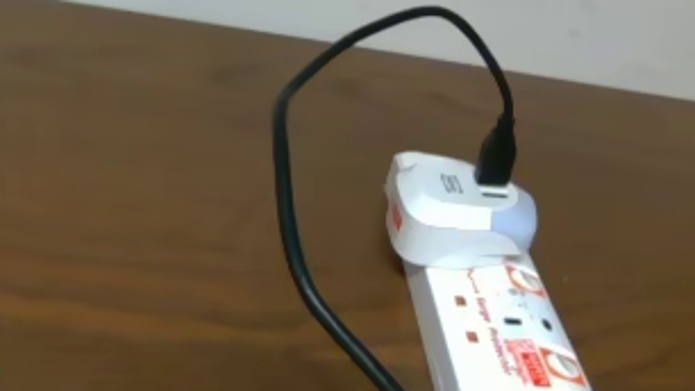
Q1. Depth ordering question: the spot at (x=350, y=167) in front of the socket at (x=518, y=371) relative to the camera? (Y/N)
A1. N.

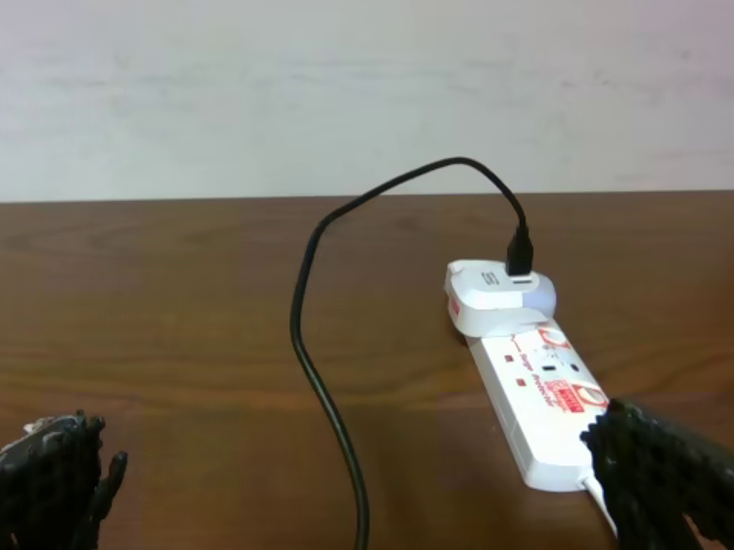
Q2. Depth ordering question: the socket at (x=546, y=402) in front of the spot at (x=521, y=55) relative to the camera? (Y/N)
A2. Y.

